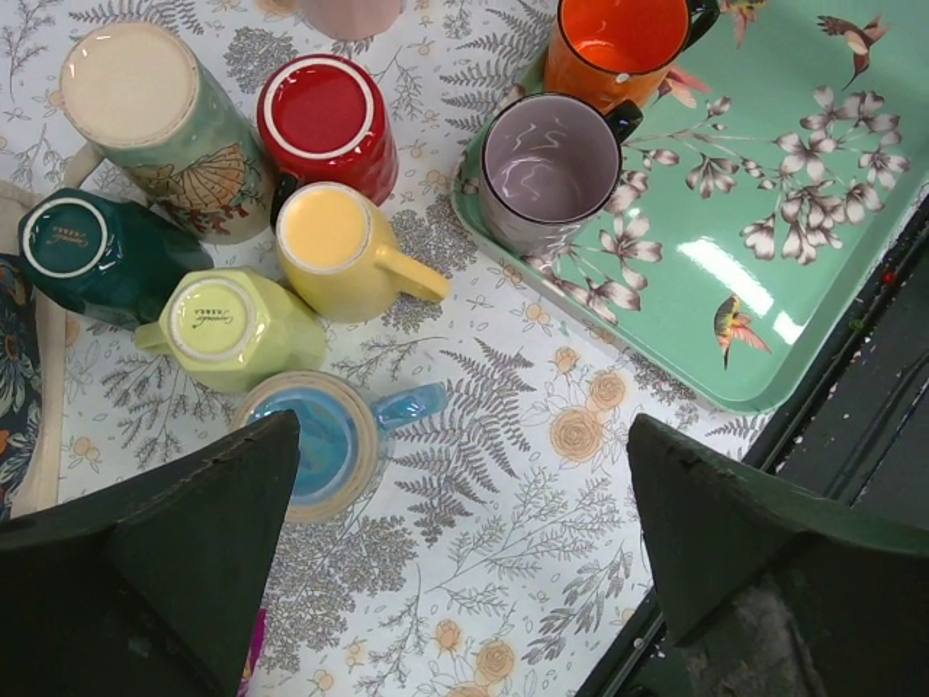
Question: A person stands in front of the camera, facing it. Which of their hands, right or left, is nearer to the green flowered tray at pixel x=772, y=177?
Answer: Left.

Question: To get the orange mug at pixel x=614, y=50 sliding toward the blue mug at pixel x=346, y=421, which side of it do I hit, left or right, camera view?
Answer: Right.

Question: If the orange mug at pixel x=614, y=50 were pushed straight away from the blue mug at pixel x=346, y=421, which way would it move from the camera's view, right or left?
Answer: Right.

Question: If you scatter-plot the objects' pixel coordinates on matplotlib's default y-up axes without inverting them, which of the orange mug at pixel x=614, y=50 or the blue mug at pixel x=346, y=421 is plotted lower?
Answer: The orange mug.

